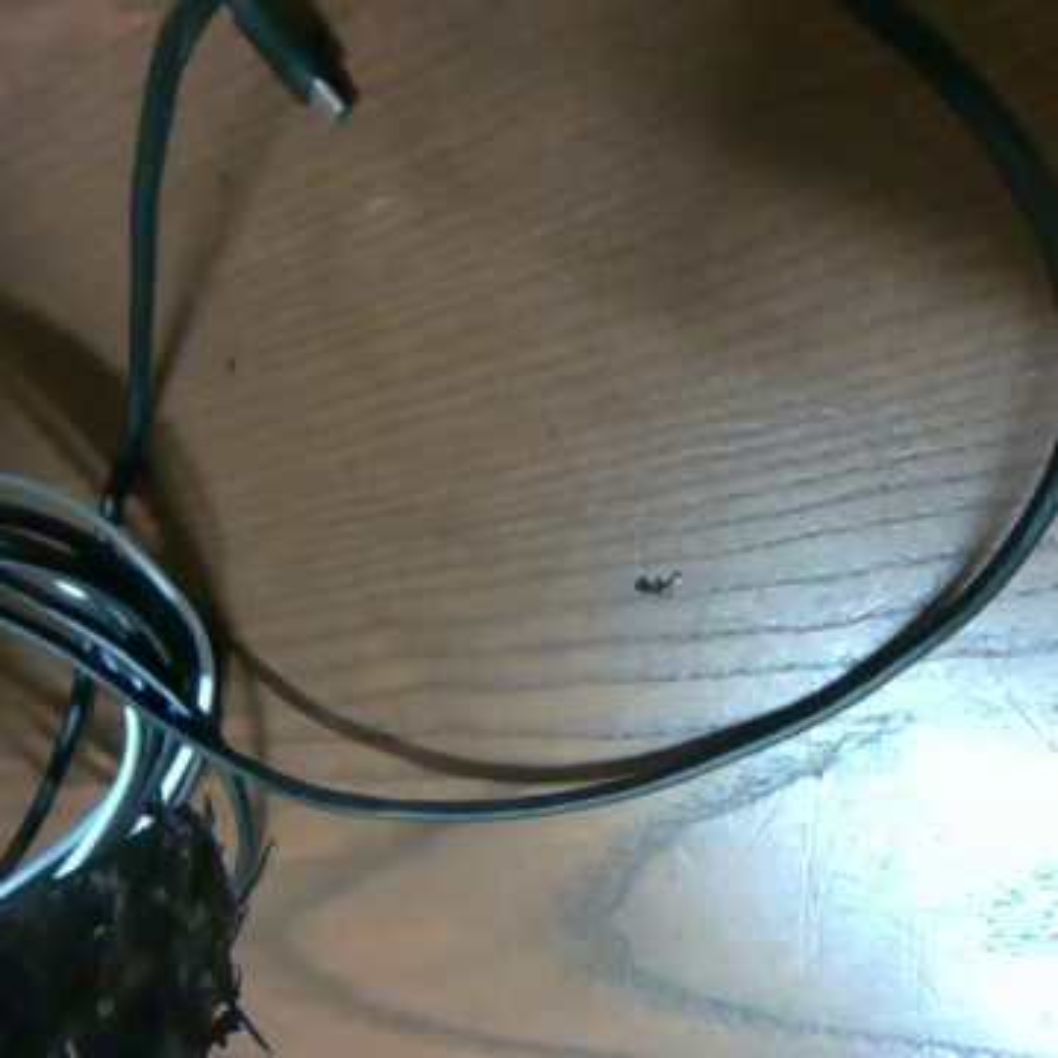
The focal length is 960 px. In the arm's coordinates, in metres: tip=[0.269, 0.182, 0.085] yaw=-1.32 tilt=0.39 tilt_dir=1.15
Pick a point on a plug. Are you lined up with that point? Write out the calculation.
Plug: pixel (312, 77)
Where the gripper would land: (829, 614)
Gap right in the image ≈ -0.106 m
Gap up in the image ≈ 0.103 m
Image right, in the arm's axes = (cos(yaw), sin(yaw)) = (cos(-1.32), sin(-1.32)) = (0.248, -0.969)
Image up, in the arm's axes = (-sin(yaw), cos(yaw)) = (0.969, 0.248)
Move = gap right · image right + gap up · image up = -0.106 · (0.248, -0.969) + 0.103 · (0.969, 0.248) = (0.074, 0.128) m
Goal = tip + move = (0.269, 0.182) + (0.074, 0.128) = (0.343, 0.310) m
Distance to move = √(0.074² + 0.128²) = 0.148 m
Lined up (within 0.02 m)? 0.148 ≥ 0.02, so no
